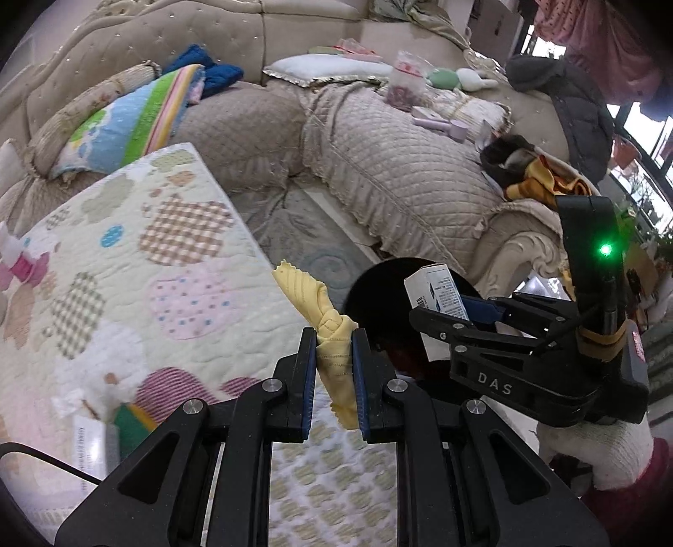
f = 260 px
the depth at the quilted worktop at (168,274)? approx. 242 millimetres
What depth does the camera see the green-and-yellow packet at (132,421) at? approx. 131 millimetres
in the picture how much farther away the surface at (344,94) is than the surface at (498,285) approx. 302 millimetres
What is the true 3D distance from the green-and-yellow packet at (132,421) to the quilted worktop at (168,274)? approx. 161 millimetres
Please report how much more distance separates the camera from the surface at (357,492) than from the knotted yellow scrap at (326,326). approx. 35 millimetres
